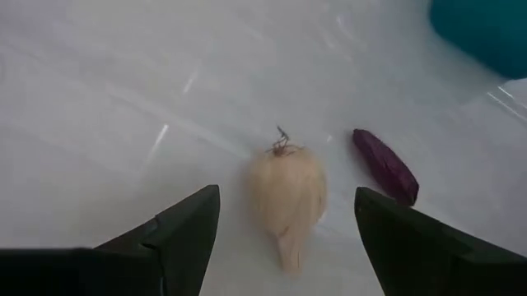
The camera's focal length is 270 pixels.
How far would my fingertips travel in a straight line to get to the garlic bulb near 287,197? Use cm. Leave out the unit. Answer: 1.3
